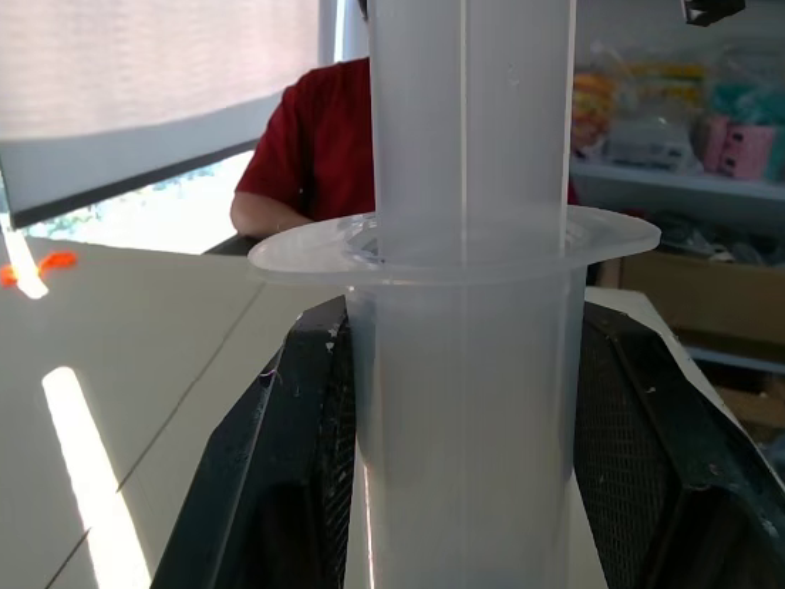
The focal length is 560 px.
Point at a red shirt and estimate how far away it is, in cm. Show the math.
Location: (312, 164)
Edges: (301, 80), (306, 216)
Apparent span = √((306 - 301)² + (216 - 80)²) = 136 px
True span ≈ 25.0 cm
Distance from the camera = focal length · true span / apparent span = 560 · 25.0 / 136 = 102.9 cm
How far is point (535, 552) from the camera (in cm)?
9.0
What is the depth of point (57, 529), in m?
0.280
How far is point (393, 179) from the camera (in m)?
0.081
